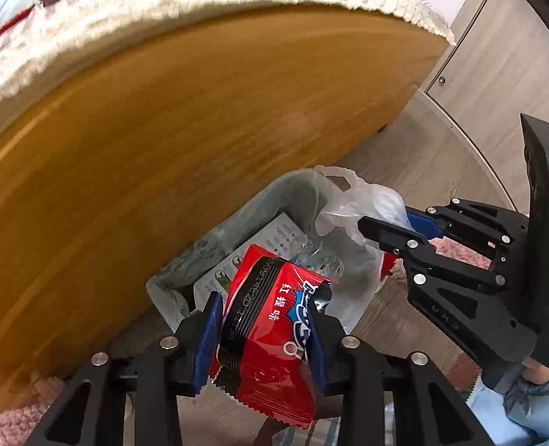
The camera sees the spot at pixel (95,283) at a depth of 6.4 in.
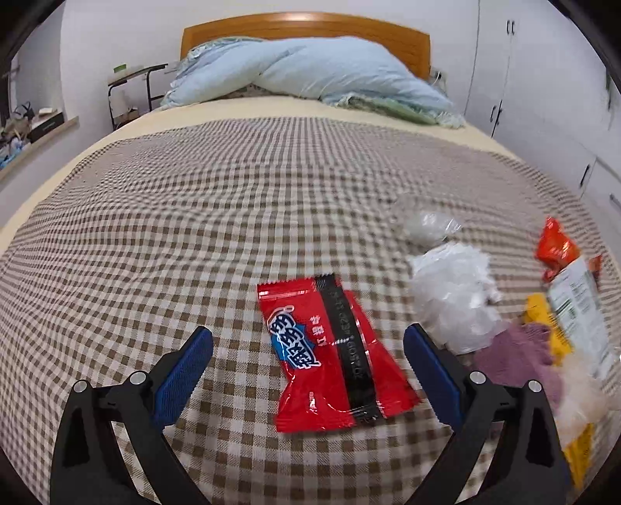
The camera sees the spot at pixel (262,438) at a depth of 3.7 in.
